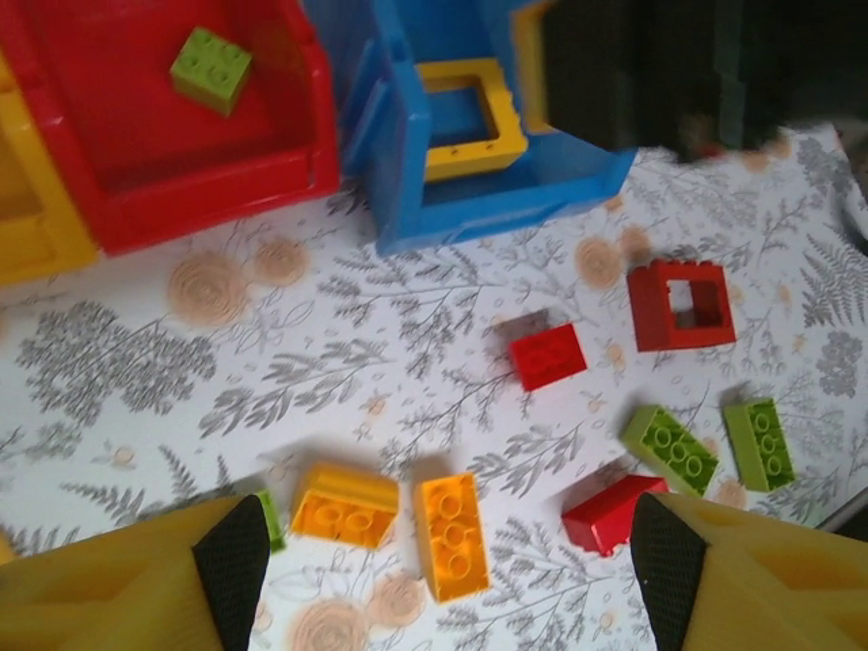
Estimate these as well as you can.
> Scanning the photo from the right edge inward, does the green brick located at (209, 71) show up later than the red frame lego located at (658, 332)?
yes
> Excluding the object nearer the left edge of the view, which one remains, the green brick located at (209, 71) or the red frame lego located at (658, 332)?
the red frame lego
